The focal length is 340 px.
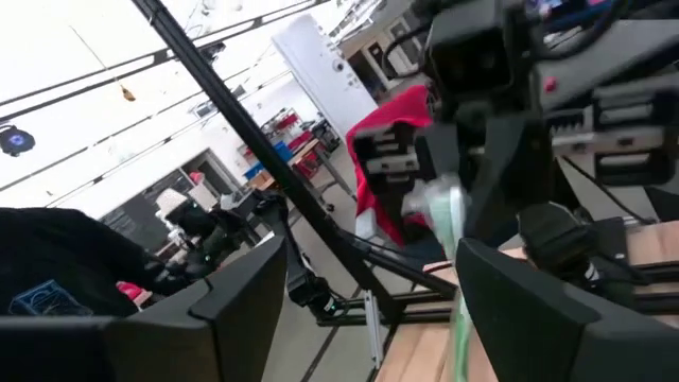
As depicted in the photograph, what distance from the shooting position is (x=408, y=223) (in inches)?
66.83

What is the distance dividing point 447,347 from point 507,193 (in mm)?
522

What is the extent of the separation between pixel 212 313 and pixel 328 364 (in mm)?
2394

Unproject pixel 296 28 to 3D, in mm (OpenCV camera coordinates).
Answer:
(-527, -2008, 4199)

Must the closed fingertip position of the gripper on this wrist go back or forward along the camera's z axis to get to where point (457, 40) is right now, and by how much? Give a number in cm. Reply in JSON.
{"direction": "forward", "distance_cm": 9.0}

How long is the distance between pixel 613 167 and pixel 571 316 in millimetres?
179

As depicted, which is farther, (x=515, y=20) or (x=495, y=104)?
(x=495, y=104)

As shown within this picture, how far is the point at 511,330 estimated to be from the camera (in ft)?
0.254

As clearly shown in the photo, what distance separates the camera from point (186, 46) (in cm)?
58.4

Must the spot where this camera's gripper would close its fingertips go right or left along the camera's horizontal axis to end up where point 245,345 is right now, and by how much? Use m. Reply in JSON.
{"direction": "left", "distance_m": 0.031}

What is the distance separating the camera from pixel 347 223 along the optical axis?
3.881 meters

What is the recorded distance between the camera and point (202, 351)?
56mm

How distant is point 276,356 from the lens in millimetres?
2686

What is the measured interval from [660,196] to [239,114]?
65.55 inches

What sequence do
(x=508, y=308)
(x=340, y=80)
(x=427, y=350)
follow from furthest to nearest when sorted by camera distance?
(x=340, y=80) → (x=427, y=350) → (x=508, y=308)

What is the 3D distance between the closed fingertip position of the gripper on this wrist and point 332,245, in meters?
0.583

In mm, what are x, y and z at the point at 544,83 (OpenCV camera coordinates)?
(578, -307, 962)

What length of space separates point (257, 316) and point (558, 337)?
0.203 feet

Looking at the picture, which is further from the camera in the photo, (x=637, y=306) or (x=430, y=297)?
(x=430, y=297)

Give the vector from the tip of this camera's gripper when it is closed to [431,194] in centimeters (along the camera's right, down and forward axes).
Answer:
(3.8, -1.7, 7.5)

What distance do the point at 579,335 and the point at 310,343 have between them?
2.717 meters

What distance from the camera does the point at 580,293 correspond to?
2.71 inches

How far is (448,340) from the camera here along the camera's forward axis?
63.0 cm

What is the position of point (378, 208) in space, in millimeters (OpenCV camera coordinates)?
(185, 78, 1650)

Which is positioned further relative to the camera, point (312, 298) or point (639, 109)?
point (312, 298)

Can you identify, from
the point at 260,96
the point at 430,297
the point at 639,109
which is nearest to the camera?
the point at 639,109

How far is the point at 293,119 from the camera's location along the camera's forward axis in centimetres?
509.6
